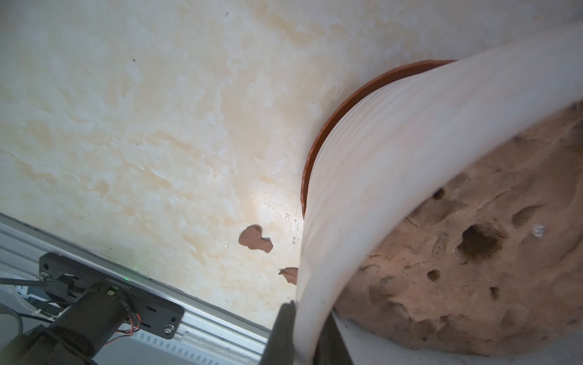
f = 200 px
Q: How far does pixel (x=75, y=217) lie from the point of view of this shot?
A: The camera is 26.6 cm from pixel (x=75, y=217).
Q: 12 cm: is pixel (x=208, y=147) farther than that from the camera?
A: yes
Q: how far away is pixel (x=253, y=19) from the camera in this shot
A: I'd estimate 16.9 cm.
